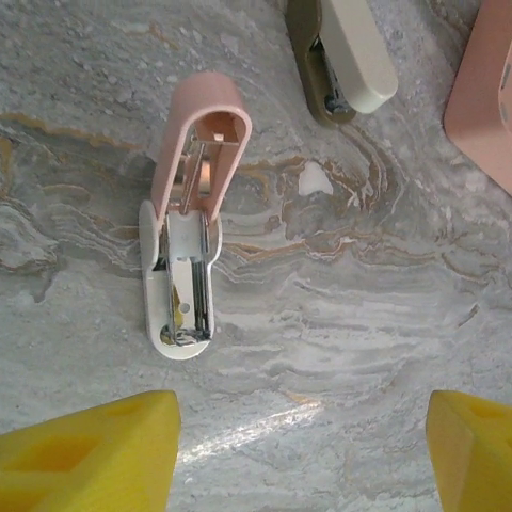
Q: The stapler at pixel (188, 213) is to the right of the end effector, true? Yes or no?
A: No
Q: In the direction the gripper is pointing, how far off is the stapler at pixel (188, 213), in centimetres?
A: 8.6
